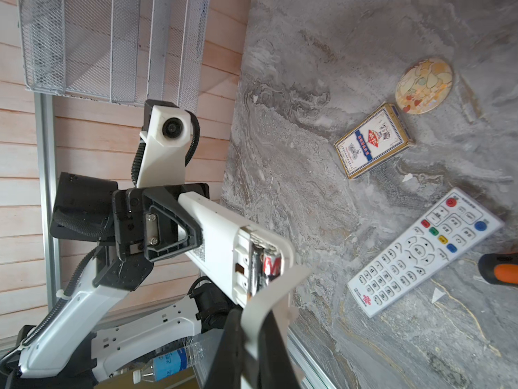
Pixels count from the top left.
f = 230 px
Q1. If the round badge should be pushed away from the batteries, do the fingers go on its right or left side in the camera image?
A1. Left.

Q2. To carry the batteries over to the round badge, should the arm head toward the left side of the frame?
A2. No.

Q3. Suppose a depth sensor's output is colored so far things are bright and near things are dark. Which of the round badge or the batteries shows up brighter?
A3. The round badge.

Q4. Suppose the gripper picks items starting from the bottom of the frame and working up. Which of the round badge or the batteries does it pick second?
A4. The round badge.

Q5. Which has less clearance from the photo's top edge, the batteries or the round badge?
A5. The round badge.

